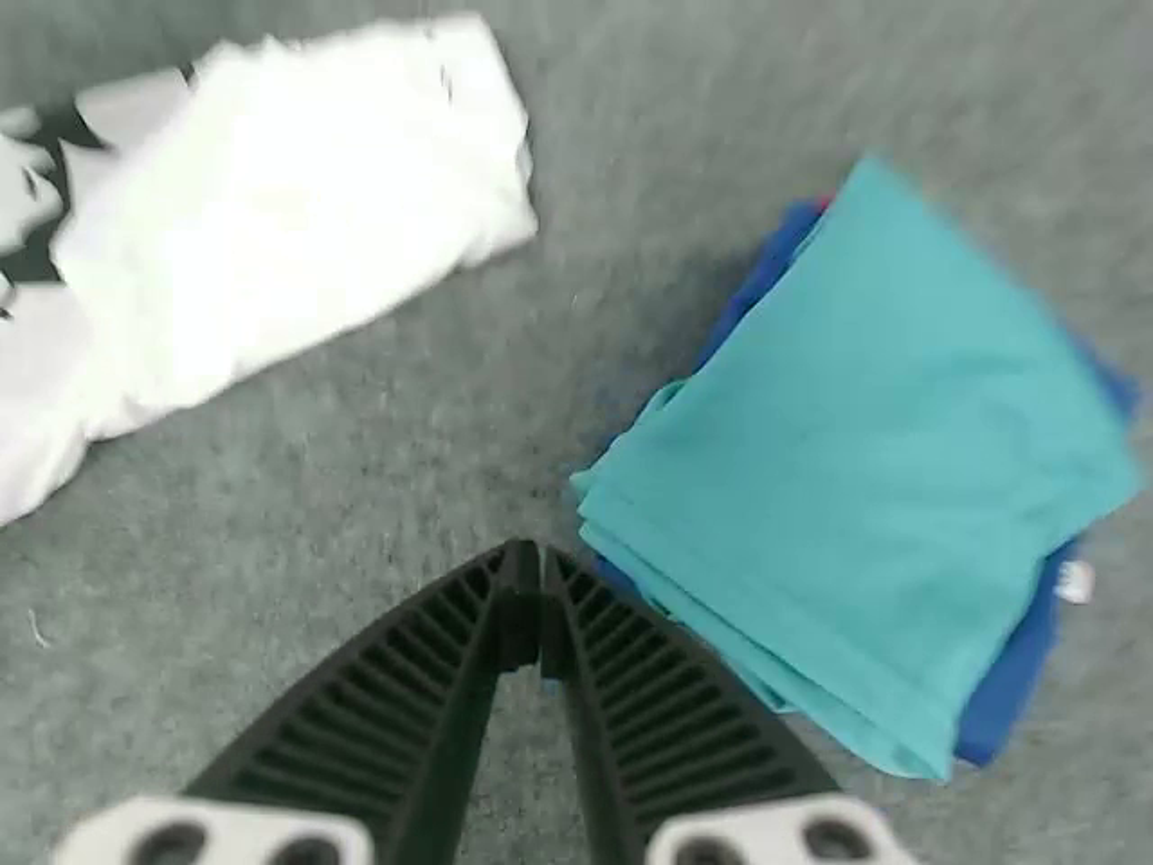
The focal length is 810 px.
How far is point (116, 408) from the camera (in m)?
0.280
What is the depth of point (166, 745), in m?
0.264
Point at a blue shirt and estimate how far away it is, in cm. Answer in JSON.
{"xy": [1006, 689], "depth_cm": 24.4}
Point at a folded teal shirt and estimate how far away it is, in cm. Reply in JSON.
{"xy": [883, 453], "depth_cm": 25.2}
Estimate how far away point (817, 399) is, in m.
0.254
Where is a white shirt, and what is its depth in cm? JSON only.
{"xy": [272, 236], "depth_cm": 29.9}
